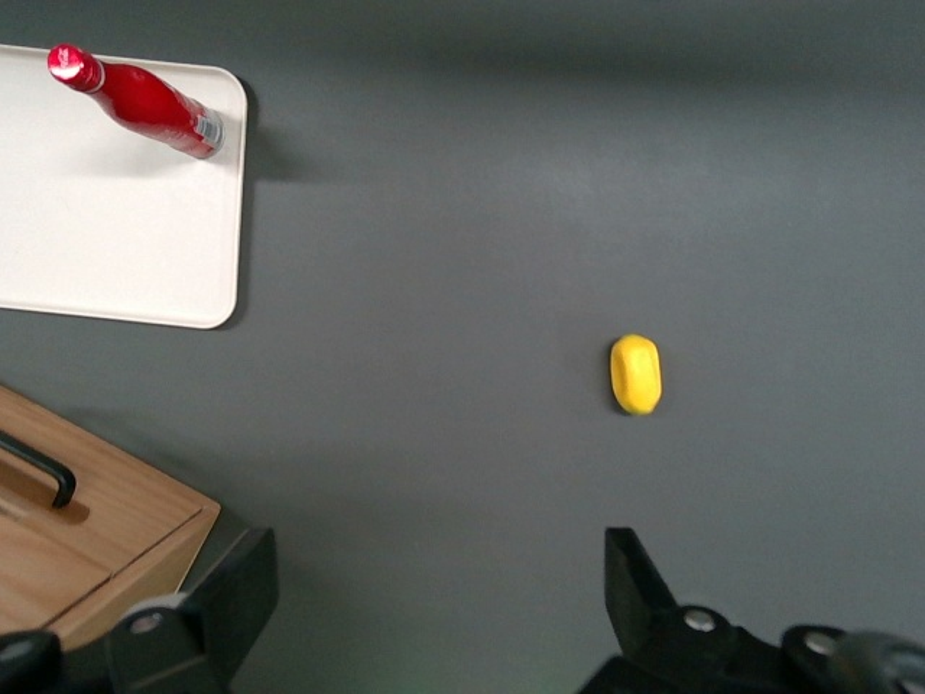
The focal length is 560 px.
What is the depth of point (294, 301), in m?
0.599
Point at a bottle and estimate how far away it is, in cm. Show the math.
Location: (133, 94)
Endpoints: (120, 123), (151, 73)
Size in pixels = √((151 − 120)² + (123 − 73)²) = 59 px
Real size ≈ 4.8 cm
Depth = focal length × real size / size in pixels = 560 × 4.8 / 59 = 45.6 cm
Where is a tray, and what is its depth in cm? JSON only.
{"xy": [120, 227], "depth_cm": 58.9}
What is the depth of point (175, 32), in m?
0.566
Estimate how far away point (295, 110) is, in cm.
57.5
